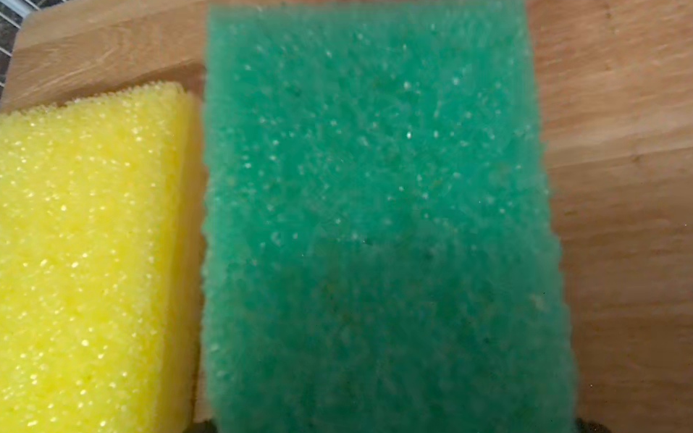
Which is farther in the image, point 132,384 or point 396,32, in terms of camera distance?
point 132,384

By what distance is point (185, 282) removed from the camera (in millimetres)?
131

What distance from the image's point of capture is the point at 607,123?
11.3cm

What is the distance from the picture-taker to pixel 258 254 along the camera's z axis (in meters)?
0.094

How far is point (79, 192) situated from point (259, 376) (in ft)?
0.263

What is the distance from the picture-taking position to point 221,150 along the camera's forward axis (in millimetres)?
98

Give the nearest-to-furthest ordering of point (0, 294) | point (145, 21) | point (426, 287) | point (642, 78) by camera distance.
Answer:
1. point (426, 287)
2. point (642, 78)
3. point (0, 294)
4. point (145, 21)

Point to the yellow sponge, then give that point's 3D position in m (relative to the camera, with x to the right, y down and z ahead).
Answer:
(53,310), at (-0.072, 0.021, 0.131)

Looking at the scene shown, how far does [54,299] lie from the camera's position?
13.2 cm

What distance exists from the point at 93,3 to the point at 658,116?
0.646ft

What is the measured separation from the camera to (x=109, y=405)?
12.0cm

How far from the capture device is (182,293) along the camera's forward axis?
13.0 cm

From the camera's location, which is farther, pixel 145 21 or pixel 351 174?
pixel 145 21

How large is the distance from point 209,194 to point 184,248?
0.124 ft

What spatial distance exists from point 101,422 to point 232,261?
2.13 inches

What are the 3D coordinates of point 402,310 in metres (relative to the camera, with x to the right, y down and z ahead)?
(0.011, 0.016, 0.089)

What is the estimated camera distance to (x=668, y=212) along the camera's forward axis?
104mm

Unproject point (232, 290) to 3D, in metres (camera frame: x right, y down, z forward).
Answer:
(-0.020, 0.012, 0.094)
